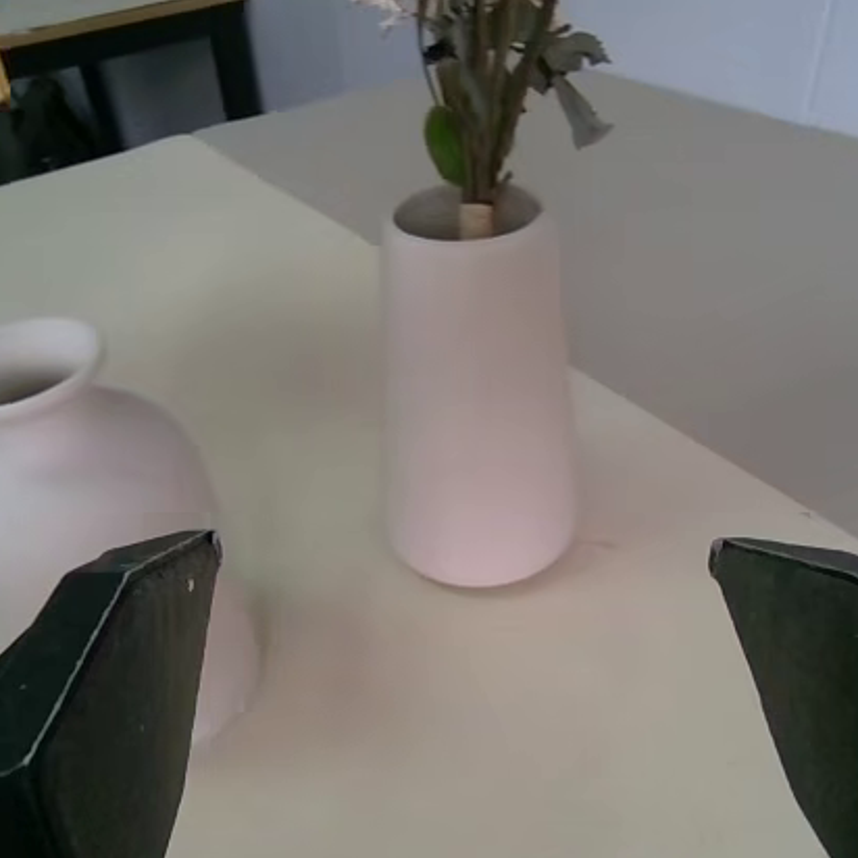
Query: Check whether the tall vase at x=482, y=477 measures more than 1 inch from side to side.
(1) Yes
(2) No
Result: (1) Yes
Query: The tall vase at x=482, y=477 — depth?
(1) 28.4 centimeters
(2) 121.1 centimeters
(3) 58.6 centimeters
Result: (1) 28.4 centimeters
